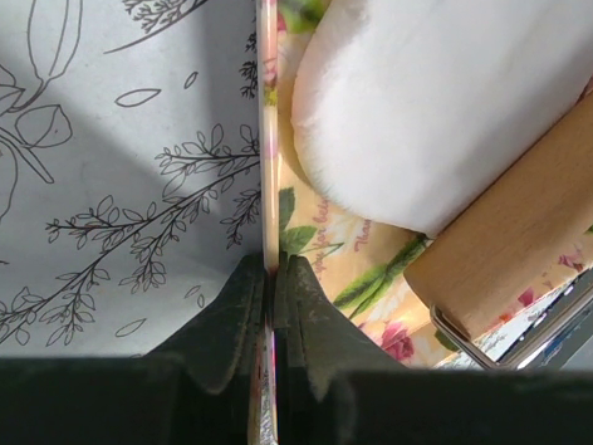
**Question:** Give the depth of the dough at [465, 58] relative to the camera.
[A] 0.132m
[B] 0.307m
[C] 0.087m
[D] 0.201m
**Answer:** A

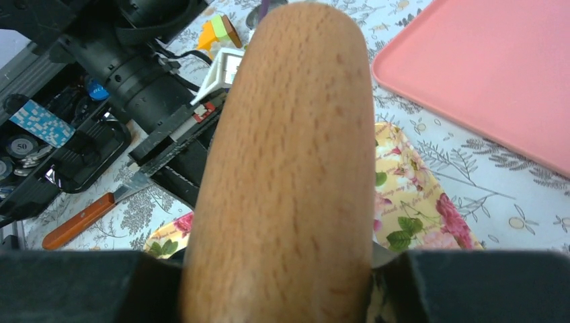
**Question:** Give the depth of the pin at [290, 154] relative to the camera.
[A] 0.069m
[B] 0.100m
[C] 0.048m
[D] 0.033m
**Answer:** C

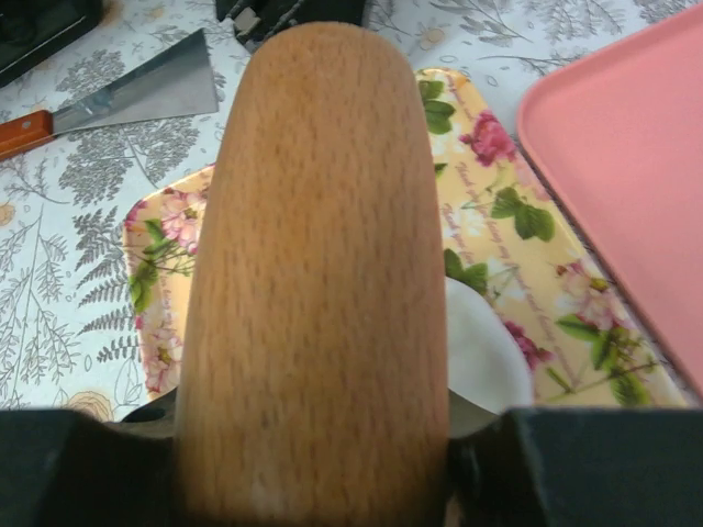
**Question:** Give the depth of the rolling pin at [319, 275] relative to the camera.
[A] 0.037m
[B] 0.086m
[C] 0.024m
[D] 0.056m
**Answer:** D

